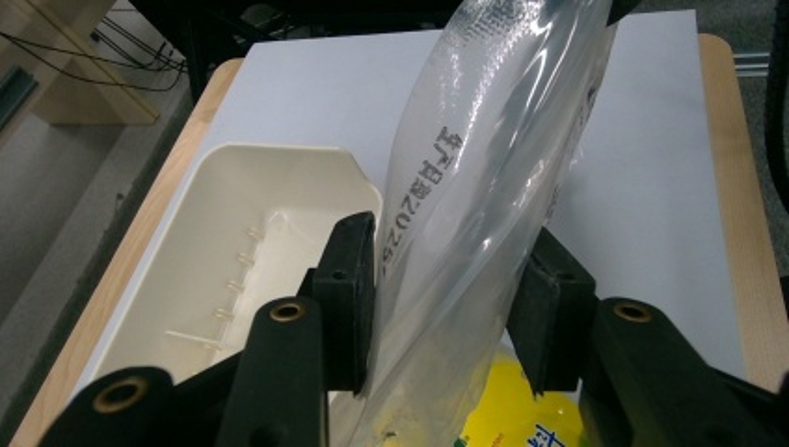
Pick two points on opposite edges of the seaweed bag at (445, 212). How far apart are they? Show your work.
Physical size ~ 3.2 cm
Edges: (386, 189), (531, 246)
Size in the image = sqrt((531 - 386)**2 + (246 - 189)**2) = 156 px
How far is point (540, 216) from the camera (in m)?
0.081
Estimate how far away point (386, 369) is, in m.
0.085
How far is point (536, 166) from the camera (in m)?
0.076
